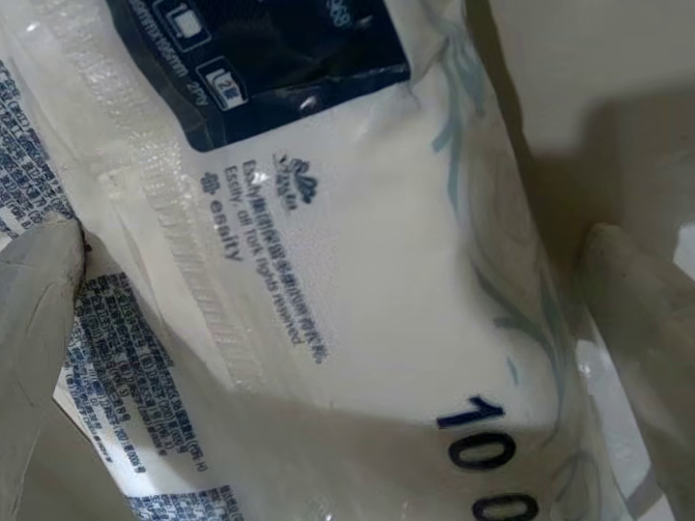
(1) How far back from the lens is the spot at pixel (647, 162) (inches)? Format: JSON
Solution: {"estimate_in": 6}
(2) What's the camera depth reading for the spot at pixel (553, 116) (inches)? Format: JSON
Solution: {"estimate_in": 6}
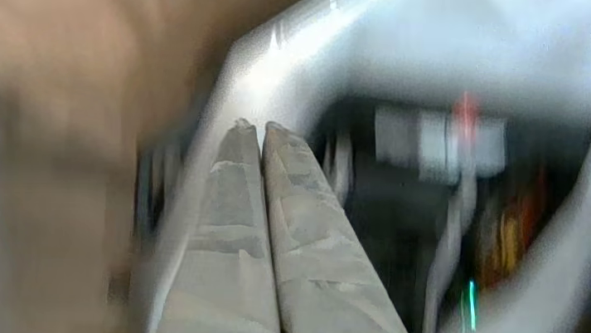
(3) How far back from the lens is the spot at pixel (363, 44) (inches)? Format: JSON
Solution: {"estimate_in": 19}
(4) What's the camera depth reading for the spot at pixel (514, 133) (inches)? Format: JSON
Solution: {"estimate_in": 23}
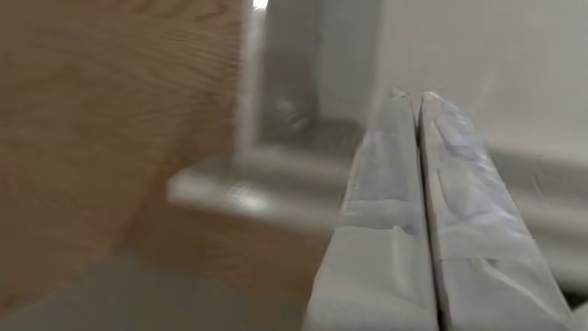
(5) How far back from the lens is the spot at pixel (135, 262) (inches)? Format: JSON
Solution: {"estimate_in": 50}
(6) What's the camera depth reading for the spot at pixel (327, 176) (inches)? Format: JSON
Solution: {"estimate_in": 18}
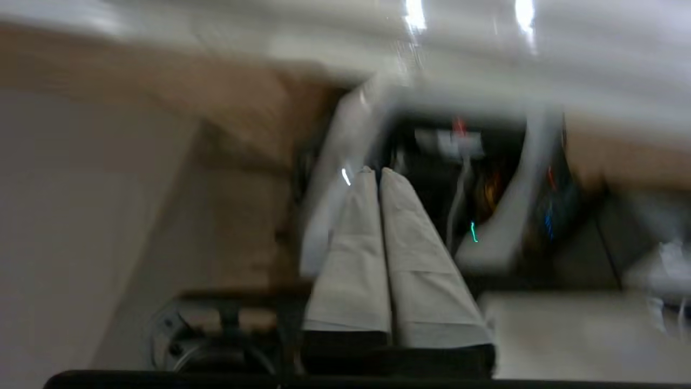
(7) How far back from the lens is the spot at pixel (445, 84) (inches)? Format: JSON
Solution: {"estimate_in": 25}
(8) What's the camera depth reading for the spot at pixel (498, 124) (inches)? Format: JSON
Solution: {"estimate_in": 27}
